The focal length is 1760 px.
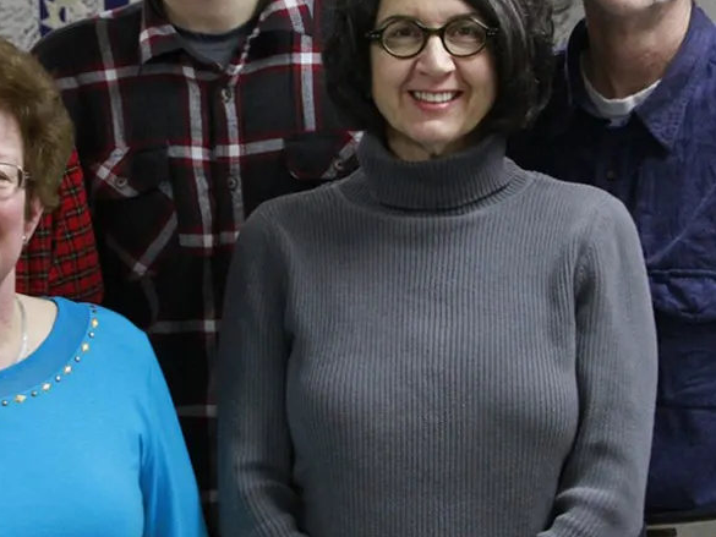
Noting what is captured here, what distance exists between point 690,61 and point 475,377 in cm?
48

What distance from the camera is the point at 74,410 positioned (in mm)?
1681

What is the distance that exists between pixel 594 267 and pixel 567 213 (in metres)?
0.07

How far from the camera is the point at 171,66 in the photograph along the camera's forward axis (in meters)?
2.14

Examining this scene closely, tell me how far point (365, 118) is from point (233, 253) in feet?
0.90

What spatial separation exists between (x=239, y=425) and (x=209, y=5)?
1.97ft

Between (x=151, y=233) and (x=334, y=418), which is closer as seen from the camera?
(x=334, y=418)

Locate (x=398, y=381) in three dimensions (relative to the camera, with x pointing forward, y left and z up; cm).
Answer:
(173, -4, -11)

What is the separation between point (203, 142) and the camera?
212 centimetres

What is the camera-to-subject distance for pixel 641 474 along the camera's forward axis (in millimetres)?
1748

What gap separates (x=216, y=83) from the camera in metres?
2.14

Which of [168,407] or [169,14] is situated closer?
[168,407]

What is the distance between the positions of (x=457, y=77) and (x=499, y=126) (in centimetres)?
8

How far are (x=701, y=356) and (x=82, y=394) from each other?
0.67 m

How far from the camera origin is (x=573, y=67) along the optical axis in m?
2.05

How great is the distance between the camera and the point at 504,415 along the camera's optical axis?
67.5 inches

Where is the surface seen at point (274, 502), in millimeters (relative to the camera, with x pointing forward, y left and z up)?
(1770, 84, -235)

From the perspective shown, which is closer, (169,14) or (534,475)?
(534,475)

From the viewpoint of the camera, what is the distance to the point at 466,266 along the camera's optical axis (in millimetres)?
1766

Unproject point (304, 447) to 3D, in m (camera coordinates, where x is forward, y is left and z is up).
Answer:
(1.76, 0.05, -0.18)

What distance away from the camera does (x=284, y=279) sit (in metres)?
1.80
